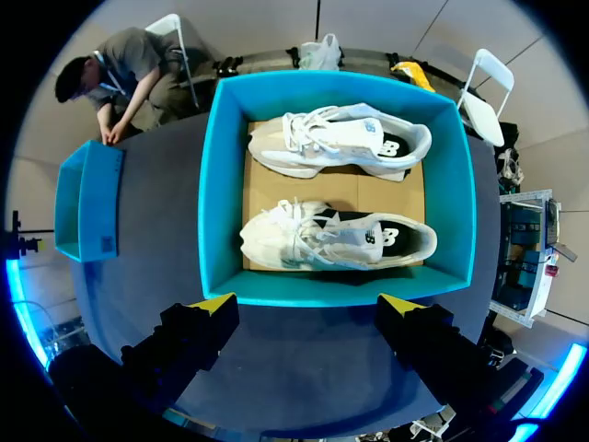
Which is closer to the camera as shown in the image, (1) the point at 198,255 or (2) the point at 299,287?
(2) the point at 299,287

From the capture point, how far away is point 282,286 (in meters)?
0.250

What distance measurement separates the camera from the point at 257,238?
0.273 metres

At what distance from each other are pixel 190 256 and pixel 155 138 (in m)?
0.313

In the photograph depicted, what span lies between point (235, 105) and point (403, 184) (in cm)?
33.4

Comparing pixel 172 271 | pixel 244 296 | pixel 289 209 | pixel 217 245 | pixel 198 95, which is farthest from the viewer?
pixel 198 95

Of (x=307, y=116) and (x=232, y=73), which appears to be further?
(x=232, y=73)

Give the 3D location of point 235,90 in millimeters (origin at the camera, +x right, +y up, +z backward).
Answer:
(-109, 203, -224)

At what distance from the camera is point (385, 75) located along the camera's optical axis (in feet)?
3.652

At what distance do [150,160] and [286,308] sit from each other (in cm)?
46.7

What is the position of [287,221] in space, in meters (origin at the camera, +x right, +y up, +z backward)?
(-0.027, 0.007, -0.262)

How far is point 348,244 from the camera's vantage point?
0.238 meters

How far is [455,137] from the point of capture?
22.3cm

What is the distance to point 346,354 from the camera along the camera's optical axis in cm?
34.7

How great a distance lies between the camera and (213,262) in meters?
0.222

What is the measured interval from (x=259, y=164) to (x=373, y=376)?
0.538 m

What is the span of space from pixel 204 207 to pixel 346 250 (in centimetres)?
17.9

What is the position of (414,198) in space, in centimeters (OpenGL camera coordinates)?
(21.0, 5.5, -33.8)

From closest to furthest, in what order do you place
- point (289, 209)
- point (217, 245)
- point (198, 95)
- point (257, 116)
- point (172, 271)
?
1. point (217, 245)
2. point (289, 209)
3. point (257, 116)
4. point (172, 271)
5. point (198, 95)

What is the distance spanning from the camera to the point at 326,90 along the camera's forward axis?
238mm

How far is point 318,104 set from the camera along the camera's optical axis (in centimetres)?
27.7

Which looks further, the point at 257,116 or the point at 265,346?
the point at 265,346
